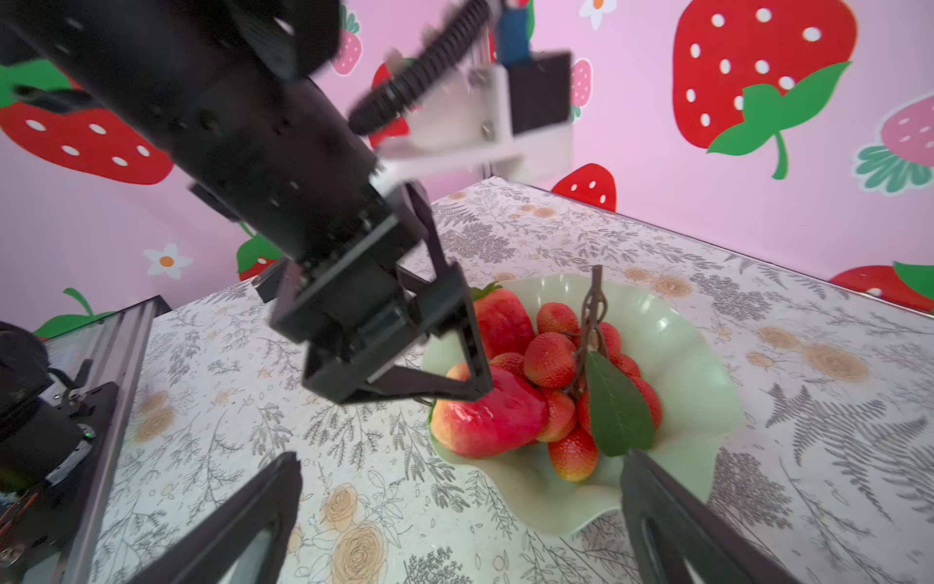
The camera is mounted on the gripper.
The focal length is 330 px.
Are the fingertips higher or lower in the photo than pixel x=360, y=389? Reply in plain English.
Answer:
The fingertips are lower in the photo.
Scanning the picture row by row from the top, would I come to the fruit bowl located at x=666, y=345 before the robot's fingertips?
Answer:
Yes.
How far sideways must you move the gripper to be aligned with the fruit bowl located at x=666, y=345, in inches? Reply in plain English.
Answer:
The sideways correction needed to align the end effector with the fruit bowl located at x=666, y=345 is 7.0 in right.
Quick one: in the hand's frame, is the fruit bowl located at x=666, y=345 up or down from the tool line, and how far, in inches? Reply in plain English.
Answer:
The up/down move of the end effector in its own frame that lines it up with the fruit bowl located at x=666, y=345 is 3.3 in down.
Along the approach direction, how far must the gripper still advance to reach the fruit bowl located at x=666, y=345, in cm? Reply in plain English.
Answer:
Measured along the approach axis, the fingertips are short of the fruit bowl located at x=666, y=345 by 16.3 cm.
